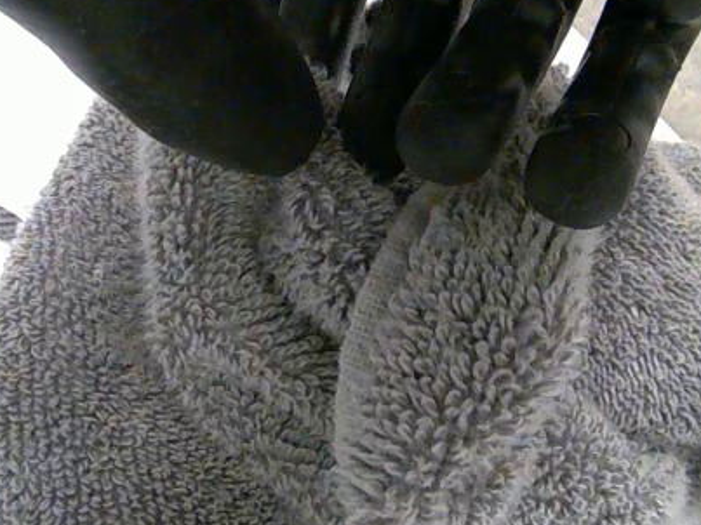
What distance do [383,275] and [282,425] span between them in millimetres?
34

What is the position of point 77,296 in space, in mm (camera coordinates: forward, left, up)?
(133, 53, -6)

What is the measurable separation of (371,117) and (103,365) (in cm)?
7.0

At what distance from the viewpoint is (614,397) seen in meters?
0.13

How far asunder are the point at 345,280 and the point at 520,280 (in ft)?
0.10

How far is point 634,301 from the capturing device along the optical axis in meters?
0.13

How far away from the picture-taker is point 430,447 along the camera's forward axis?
0.11m

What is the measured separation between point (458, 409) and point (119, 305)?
67mm

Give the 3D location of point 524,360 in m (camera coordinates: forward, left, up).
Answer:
(0.114, -0.029, -0.016)

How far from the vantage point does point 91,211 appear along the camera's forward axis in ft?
0.44

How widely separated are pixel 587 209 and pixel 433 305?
0.096ft

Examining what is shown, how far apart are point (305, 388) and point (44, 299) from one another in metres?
0.05

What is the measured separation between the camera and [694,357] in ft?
0.42

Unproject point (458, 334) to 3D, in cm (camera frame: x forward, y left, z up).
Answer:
(11.5, -1.8, -1.2)

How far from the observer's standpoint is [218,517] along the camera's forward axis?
132 mm

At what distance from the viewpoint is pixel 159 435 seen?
0.435 ft

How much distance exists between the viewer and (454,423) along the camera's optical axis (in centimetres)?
11.3

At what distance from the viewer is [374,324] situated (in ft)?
0.38
